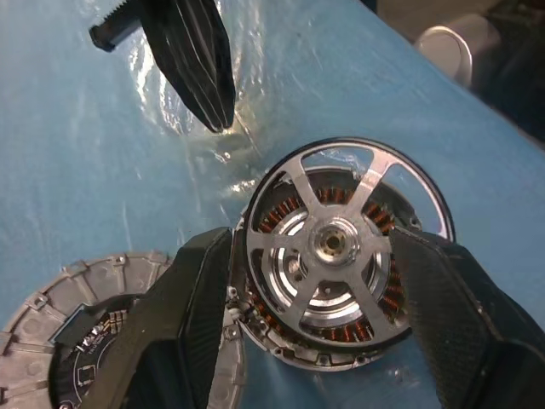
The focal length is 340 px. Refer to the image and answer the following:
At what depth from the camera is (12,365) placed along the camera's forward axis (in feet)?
0.382

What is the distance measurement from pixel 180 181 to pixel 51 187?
0.119m

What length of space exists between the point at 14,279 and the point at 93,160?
10.3 centimetres

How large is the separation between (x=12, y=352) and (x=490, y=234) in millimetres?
205

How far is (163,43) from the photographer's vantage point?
5.75 inches

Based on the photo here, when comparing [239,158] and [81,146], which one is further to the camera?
[81,146]

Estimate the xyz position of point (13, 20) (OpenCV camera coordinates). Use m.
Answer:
(-0.316, -0.228, 0.401)

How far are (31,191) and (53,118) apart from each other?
7.5 cm

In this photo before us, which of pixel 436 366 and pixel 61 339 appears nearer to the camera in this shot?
pixel 436 366

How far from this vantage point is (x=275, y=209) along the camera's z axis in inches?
5.77

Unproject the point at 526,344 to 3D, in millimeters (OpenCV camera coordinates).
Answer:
(44, 24, 57)

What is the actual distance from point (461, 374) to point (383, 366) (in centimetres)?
9.5

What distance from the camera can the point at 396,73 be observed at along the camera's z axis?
0.207 meters

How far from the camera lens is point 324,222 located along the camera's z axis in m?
0.133

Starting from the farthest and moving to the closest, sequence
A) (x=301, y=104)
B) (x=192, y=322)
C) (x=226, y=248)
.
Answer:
(x=301, y=104), (x=226, y=248), (x=192, y=322)

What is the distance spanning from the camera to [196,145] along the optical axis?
237 millimetres

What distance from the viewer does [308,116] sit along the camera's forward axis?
0.215 metres

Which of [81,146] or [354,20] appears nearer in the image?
[354,20]

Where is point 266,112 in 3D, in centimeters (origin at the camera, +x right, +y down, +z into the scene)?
(-0.4, -6.4, 22.7)

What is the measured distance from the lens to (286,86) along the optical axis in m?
0.229

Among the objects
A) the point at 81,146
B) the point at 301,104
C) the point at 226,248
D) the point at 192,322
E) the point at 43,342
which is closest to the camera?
the point at 192,322

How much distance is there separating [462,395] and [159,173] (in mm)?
216

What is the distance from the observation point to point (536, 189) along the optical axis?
16.1 centimetres
